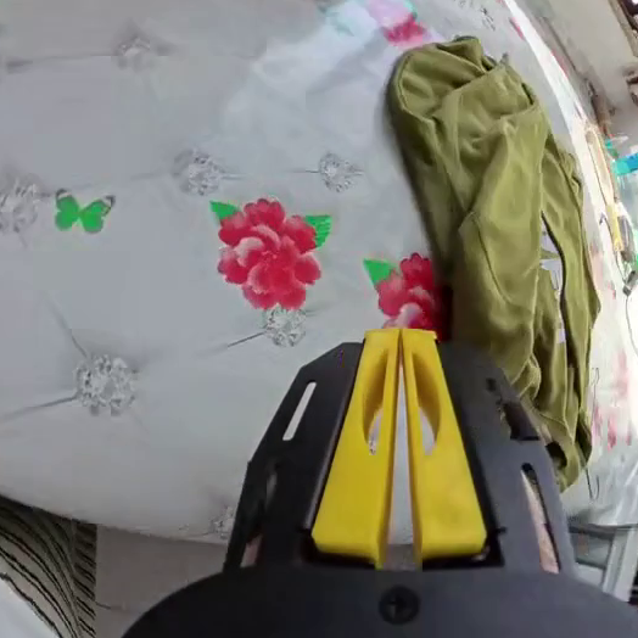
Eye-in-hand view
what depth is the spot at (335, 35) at 269 mm
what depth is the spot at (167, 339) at 176 mm
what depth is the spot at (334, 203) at 246 mm
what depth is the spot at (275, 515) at 63 mm
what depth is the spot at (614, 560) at 536 mm
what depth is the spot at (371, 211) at 264 mm
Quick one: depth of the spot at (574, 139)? 679 mm
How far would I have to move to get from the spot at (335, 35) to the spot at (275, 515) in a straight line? 375 mm
